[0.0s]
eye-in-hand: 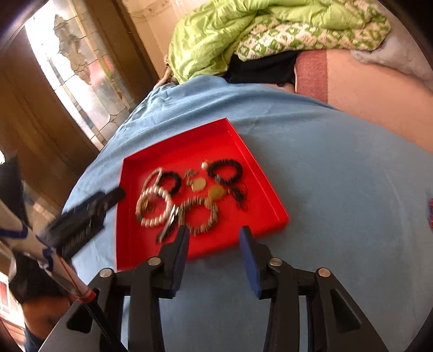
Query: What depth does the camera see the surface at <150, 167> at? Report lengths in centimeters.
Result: 32.2
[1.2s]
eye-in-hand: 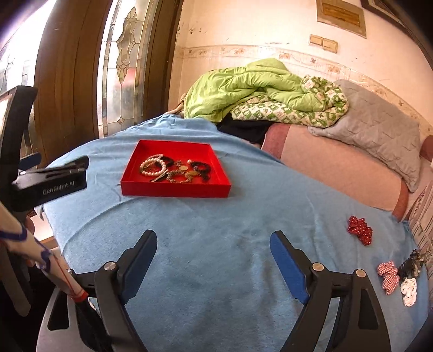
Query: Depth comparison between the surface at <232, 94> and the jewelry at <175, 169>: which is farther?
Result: surface at <232, 94>
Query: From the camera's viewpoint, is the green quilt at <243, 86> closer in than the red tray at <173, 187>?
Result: no
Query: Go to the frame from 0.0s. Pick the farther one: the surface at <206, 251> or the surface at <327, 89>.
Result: surface at <327, 89>
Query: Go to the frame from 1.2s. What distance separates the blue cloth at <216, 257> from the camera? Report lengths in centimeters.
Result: 23.5
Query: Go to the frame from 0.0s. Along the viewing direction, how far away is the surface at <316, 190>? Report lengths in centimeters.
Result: 21.6
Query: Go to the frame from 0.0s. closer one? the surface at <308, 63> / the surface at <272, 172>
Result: surface at <272, 172>
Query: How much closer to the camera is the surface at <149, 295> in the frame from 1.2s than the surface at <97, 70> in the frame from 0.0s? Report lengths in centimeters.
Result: 38.9
